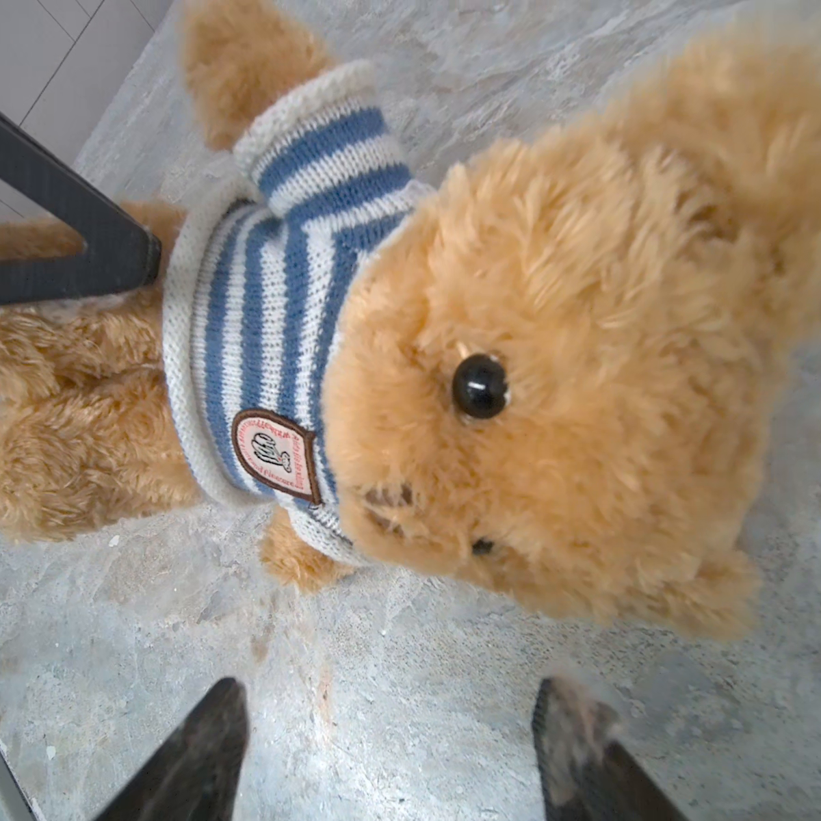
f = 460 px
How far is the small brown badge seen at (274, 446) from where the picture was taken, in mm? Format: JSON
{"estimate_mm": 117}
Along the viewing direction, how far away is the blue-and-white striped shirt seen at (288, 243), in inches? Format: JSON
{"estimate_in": 4.3}
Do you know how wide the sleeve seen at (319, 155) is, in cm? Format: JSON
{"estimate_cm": 3.5}
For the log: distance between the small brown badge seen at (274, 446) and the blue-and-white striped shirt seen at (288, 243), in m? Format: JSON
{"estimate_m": 0.046}
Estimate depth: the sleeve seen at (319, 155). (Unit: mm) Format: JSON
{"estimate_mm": 103}
